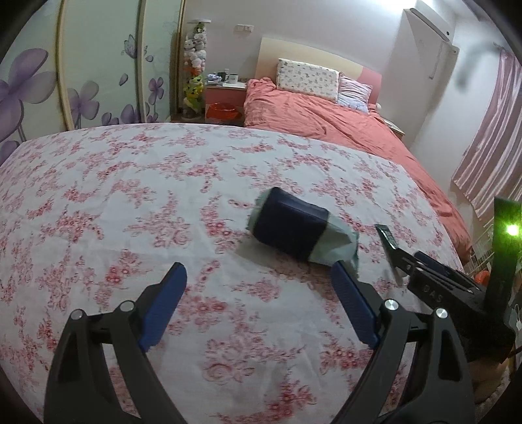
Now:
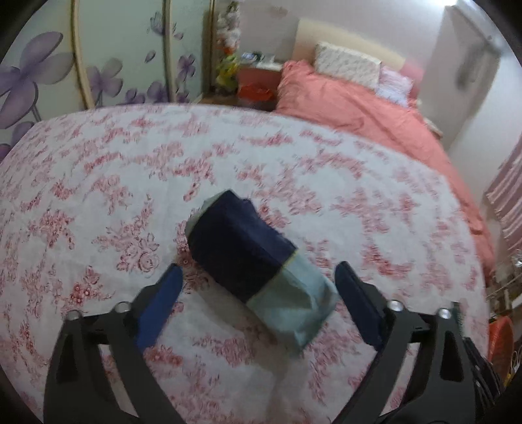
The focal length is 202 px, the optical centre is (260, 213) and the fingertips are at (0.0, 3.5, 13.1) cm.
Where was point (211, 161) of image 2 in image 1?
[215, 165]
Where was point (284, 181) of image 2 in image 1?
[273, 175]
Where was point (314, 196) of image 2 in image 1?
[296, 184]
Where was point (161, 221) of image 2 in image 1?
[186, 208]
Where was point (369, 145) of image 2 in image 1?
[333, 147]
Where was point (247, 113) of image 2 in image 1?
[231, 128]
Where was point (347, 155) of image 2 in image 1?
[316, 156]
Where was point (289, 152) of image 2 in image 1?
[272, 156]
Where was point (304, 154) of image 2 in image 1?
[283, 157]
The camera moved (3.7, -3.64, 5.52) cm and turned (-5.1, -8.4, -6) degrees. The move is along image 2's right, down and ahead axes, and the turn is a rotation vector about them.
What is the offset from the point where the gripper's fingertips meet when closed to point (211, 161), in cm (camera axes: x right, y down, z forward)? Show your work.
Same point in image 1: (215, 165)
Lens distortion: small
Corrected for the turn = (215, 165) rotated by (5.1, 8.4, 6) degrees = (251, 144)
Shift in x = 251 - 211 = 40 px
Pixels from centre = 251 - 260 = -9 px
Depth = (focal length · move right - pixels from centre · move ahead) / shift = (202 · 3.7 - (-9) · 5.52) / 40 = (747.4 - (-49.68)) / 40 = 797.08 / 40 = 19.9 cm
Right of the camera ≈ -5.0 cm
Down from the camera ≈ -5.4 cm
From the fingertips = (right, down, depth) - fingertips = (-5.0, -5.4, 19.9) - (0.0, 3.5, 13.1) = (-5.0, -8.9, 6.8) cm
Between the fingers? no
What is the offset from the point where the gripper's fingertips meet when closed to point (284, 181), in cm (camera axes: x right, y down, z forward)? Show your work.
Same point in image 1: (273, 175)
Lens distortion: small
Corrected for the turn = (273, 175) rotated by (5.1, 8.4, 6) degrees = (309, 158)
Shift in x = 309 - 284 = 25 px
Pixels from centre = 309 - 260 = 49 px
Depth = (focal length · move right - pixels from centre · move ahead) / shift = (202 · 3.7 - 49 · 5.52) / 25 = (747.4 - 270.48) / 25 = 476.92 / 25 = 19.1 cm
Right of the camera = (x - centre x) · depth / focal length = (284 - 260) · 19.1 / 202 = 2.3 cm
Down from the camera = (y - centre y) · depth / focal length = (181 - 213) · 19.1 / 202 = -3.0 cm
From the fingertips = (right, down, depth) - fingertips = (2.3, -3.0, 19.1) - (0.0, 3.5, 13.1) = (2.3, -6.5, 6.0) cm
Between the fingers? no
